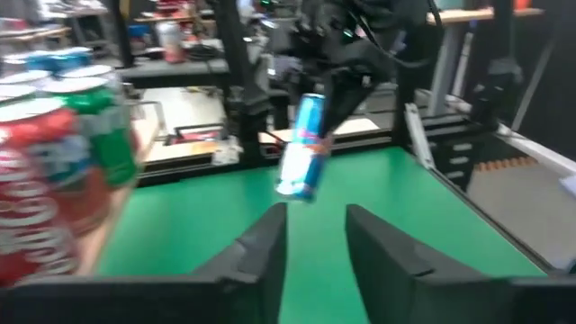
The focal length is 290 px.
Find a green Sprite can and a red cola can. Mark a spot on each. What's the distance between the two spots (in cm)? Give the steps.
Green Sprite can: at (85, 93), depth ≈ 29.3 cm
Red cola can: at (45, 122), depth ≈ 23.6 cm
Offset in the image plane ≈ 3.9 cm
Depth offset = 29.3 - 23.6 = 5.7 cm
Straight-line distance = √(offset in the image plane² + depth offset²) = √(3.9² + 5.7²) = 6.9 cm
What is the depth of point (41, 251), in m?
0.208
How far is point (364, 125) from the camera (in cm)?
79.7
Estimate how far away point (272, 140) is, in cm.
71.5
